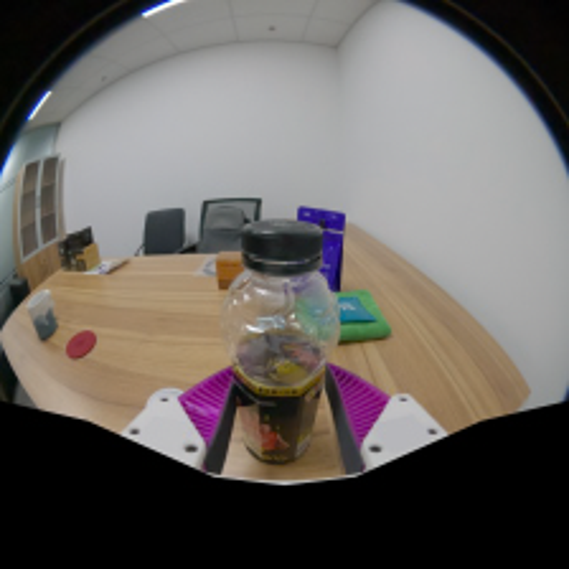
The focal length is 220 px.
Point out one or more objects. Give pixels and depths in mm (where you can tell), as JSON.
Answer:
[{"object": "bottle", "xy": [283, 344]}, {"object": "orange cup", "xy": [229, 265], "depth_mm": 505}, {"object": "wooden table", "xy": [153, 318], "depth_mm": 401}]

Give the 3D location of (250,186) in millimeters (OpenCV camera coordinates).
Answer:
(-289, -781, 1664)

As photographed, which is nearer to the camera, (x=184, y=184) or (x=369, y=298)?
(x=369, y=298)

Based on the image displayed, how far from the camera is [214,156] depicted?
1.54m

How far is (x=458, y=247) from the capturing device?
526mm

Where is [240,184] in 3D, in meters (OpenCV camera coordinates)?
(-0.372, -0.804, 1.652)

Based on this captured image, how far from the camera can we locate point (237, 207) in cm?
129.7

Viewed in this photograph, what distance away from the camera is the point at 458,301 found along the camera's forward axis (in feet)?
1.74

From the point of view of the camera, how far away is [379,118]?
2.874 feet

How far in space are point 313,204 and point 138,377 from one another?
68.54 inches

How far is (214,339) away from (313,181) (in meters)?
1.64

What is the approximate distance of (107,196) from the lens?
154.9 centimetres

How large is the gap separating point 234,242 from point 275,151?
0.88 m

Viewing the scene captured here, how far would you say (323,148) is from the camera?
5.111ft

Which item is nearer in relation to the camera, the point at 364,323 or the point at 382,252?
the point at 364,323

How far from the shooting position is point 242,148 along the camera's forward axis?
1.53 m

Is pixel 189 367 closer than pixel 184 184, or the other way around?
pixel 189 367

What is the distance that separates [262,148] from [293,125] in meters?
0.33
